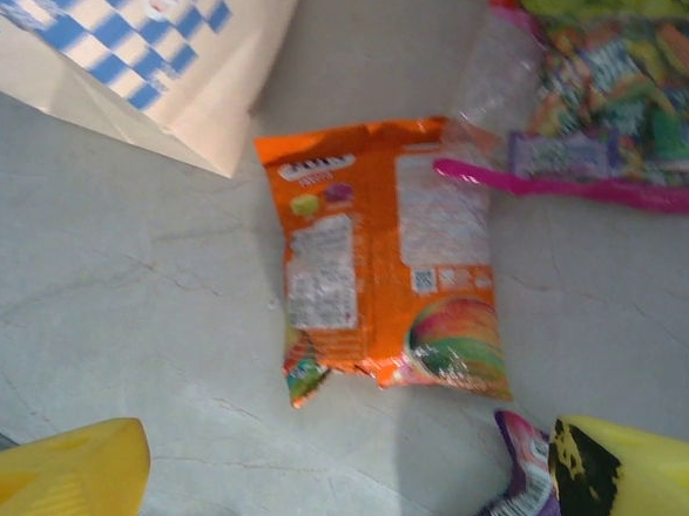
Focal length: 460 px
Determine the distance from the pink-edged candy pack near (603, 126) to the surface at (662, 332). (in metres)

0.116 m

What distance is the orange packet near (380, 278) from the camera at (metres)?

0.233 m

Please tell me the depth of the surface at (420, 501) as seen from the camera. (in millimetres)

261 mm

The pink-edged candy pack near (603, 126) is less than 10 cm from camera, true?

no

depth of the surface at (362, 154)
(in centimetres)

25.7 cm

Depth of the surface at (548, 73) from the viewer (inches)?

9.1 in

